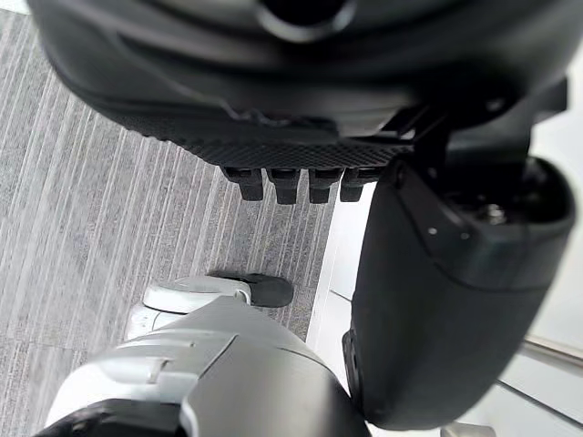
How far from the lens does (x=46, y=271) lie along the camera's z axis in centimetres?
53.5

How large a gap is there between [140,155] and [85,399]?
60.7 cm

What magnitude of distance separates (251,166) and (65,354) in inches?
28.06

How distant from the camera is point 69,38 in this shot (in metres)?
0.041

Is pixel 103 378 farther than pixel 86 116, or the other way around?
pixel 86 116

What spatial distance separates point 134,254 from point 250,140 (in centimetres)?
60.4

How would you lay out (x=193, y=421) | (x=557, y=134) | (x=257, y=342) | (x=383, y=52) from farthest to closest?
(x=557, y=134)
(x=257, y=342)
(x=193, y=421)
(x=383, y=52)

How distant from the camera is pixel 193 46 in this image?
41mm

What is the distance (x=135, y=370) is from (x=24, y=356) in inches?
28.68

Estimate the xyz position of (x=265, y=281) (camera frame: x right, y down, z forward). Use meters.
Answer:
(-0.082, 0.106, 0.582)

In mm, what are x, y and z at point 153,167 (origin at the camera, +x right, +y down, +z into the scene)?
(-313, -137, 569)

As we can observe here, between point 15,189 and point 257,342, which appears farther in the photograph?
point 15,189

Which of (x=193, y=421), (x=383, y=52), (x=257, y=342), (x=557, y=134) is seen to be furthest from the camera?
(x=557, y=134)

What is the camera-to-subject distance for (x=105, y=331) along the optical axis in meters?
0.561

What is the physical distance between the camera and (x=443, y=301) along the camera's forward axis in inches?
1.88

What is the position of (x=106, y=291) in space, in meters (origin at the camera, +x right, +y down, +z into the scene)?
(-0.402, 0.121, 0.554)

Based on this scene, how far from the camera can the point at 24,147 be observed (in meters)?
0.522

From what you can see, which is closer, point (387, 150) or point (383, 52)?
point (383, 52)

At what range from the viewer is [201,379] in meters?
0.072

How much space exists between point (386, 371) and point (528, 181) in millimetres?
51

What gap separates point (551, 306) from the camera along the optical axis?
0.425ft

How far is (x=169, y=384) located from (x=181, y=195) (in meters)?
0.569

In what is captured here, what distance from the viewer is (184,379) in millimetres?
71
